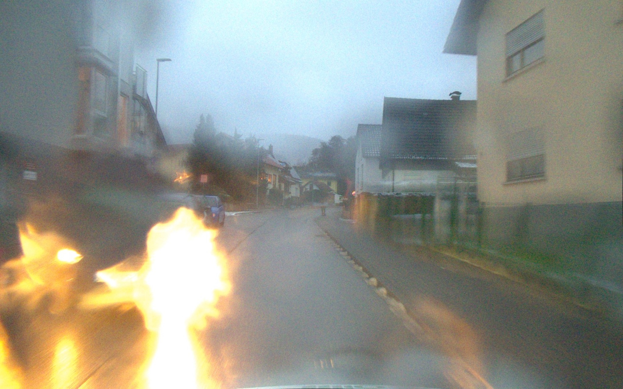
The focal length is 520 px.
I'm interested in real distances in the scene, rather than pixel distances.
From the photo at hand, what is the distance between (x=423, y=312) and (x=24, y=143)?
44.9ft

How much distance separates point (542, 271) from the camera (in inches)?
316

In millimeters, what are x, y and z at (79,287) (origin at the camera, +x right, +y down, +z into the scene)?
(-2980, 1155, 6596)

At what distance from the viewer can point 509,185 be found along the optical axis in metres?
14.8

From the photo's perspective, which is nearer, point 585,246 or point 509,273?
point 509,273

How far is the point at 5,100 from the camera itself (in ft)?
48.5

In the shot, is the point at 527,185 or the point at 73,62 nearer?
the point at 527,185

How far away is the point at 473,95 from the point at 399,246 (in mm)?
5428

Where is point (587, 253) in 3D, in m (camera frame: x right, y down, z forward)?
(5.75, 1.25, 11.11)

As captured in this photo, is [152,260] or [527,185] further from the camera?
[527,185]

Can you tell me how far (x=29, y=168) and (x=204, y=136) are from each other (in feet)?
133

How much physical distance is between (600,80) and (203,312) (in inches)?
373

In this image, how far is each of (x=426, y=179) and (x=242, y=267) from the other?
29020mm

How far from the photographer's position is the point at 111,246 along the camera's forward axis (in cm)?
686

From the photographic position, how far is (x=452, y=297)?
24.0 feet

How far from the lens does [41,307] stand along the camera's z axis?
271 inches

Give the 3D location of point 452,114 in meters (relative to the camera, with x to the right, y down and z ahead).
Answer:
(10.70, -5.78, 41.13)

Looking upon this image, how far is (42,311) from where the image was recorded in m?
6.68

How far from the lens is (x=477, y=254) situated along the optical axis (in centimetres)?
1082

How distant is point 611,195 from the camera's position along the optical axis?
1075cm

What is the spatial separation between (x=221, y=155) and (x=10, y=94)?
38.5 meters

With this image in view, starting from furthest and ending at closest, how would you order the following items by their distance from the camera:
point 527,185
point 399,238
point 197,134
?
point 197,134 > point 399,238 > point 527,185

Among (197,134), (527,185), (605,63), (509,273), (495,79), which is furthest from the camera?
(197,134)
